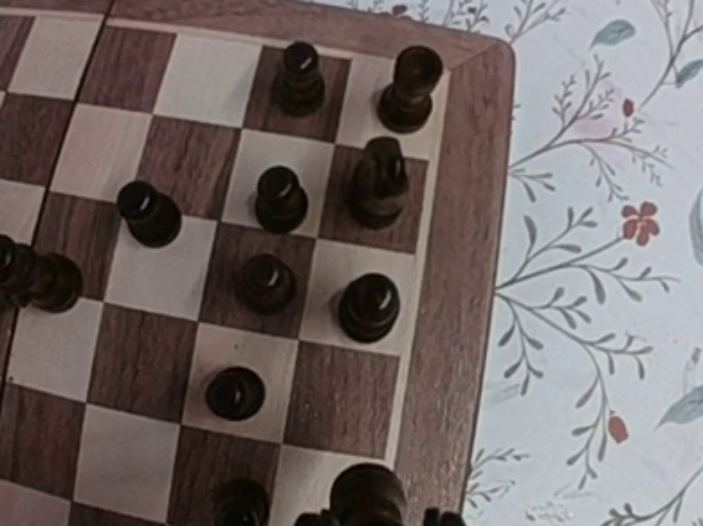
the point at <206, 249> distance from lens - 0.180 metres
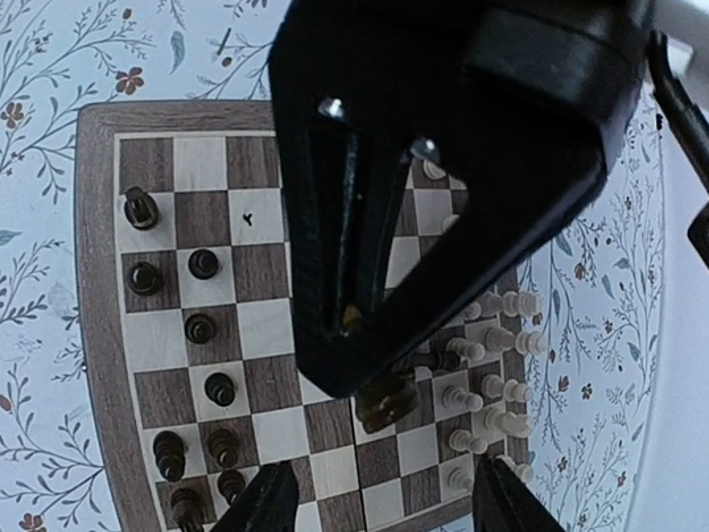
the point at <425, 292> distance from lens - 0.085 metres
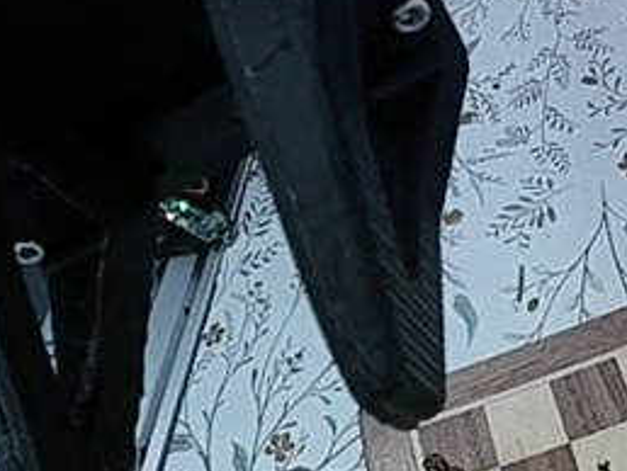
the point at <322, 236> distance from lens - 0.083 metres
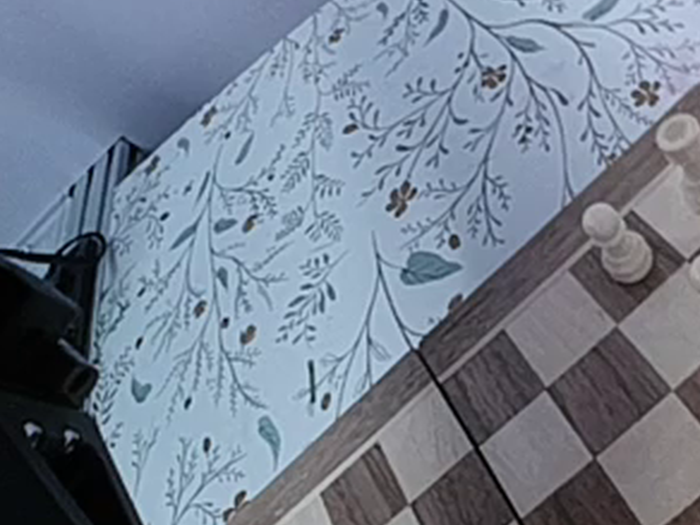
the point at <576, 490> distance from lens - 0.221 metres
